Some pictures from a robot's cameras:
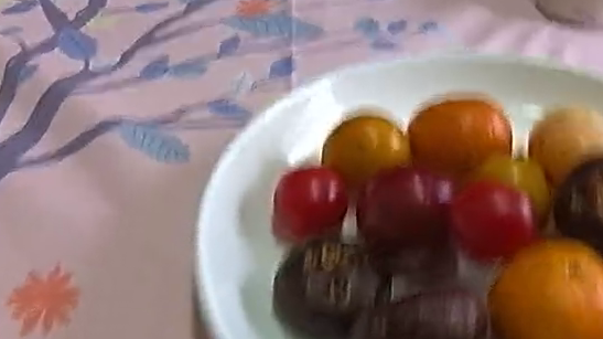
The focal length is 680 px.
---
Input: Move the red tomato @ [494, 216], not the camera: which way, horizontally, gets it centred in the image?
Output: left
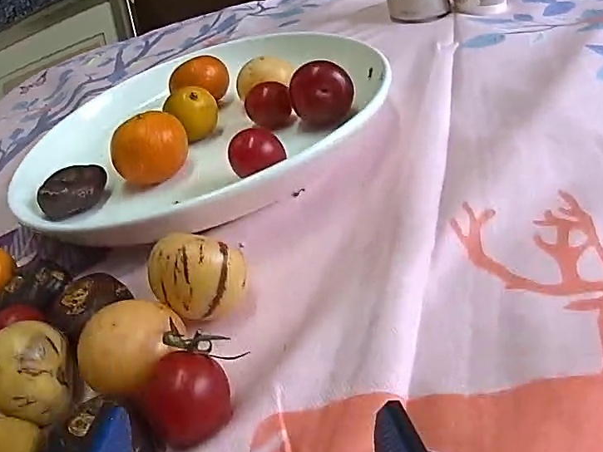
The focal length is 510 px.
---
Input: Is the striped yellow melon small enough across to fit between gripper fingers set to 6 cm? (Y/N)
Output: Y
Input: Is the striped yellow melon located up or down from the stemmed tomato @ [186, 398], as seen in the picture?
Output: up
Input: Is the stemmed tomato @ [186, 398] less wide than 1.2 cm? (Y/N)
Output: N
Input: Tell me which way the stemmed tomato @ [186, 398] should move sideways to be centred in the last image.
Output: right
